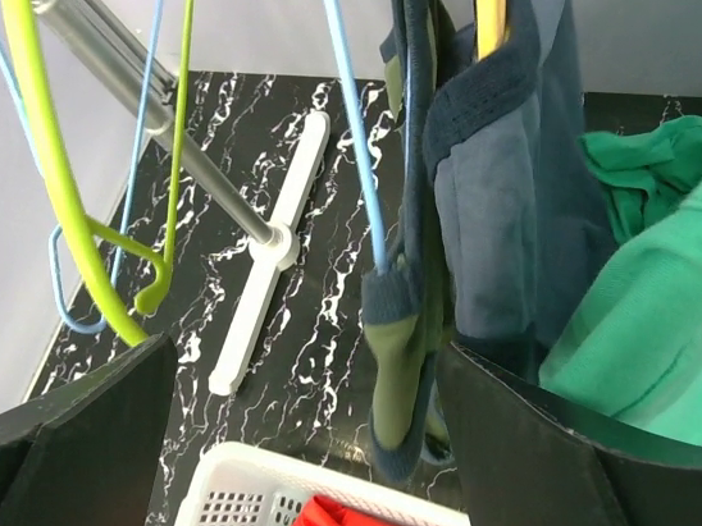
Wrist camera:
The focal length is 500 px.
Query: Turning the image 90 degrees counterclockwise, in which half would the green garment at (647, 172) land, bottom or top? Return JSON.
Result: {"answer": "top"}
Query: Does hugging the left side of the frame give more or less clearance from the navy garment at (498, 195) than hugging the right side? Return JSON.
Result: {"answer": "more"}
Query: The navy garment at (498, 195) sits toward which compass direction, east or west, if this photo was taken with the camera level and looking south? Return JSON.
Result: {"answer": "west"}
